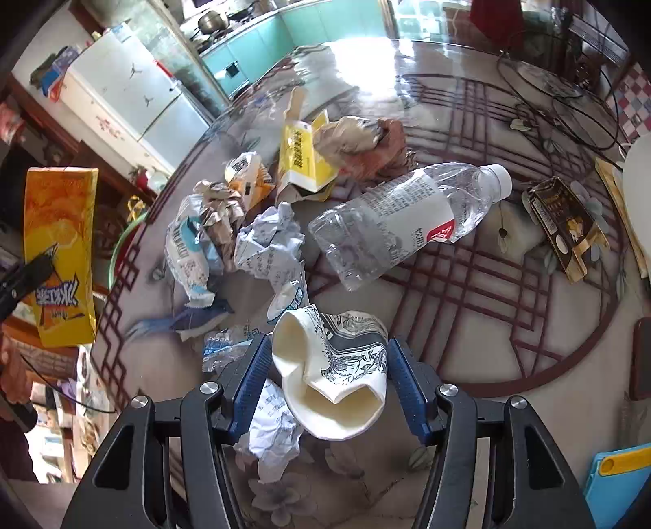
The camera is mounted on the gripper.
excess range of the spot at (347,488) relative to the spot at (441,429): 8.2 cm
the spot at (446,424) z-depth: 6.4 cm
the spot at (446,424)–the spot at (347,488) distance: 14.8 cm
